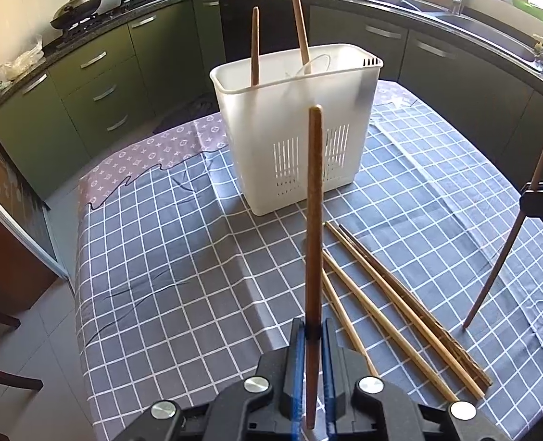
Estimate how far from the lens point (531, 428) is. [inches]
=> Looks like 5.7 inches.
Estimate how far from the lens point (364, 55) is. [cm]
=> 24.2 centimetres, roughly.
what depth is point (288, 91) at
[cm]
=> Looks like 21.5 centimetres.
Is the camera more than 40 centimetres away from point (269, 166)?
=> No
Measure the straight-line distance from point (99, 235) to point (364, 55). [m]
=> About 0.368 metres, straight-line.
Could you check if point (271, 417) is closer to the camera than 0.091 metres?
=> Yes
